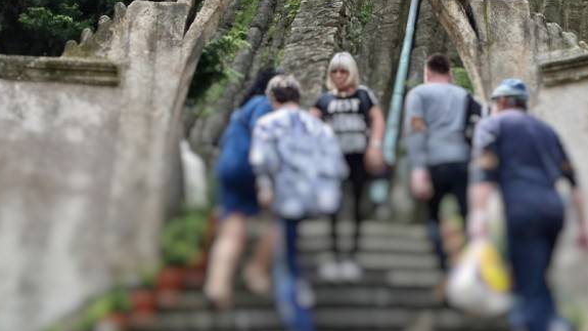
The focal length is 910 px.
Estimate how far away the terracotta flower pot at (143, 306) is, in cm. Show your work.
Edge pixels: (142, 287), (142, 323)
Physical span ≈ 19.0 cm
Span in the image = 323 - 287 = 36 px
Depth = focal length · physical span / span in the image = 910 · 19.0 / 36 = 480.3 cm
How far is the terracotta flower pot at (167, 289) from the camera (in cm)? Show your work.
Edge pixels: (164, 266), (164, 306)
Physical span ≈ 21.3 cm
Span in the image = 306 - 266 = 40 px
Depth = focal length · physical span / span in the image = 910 · 21.3 / 40 = 484.6 cm
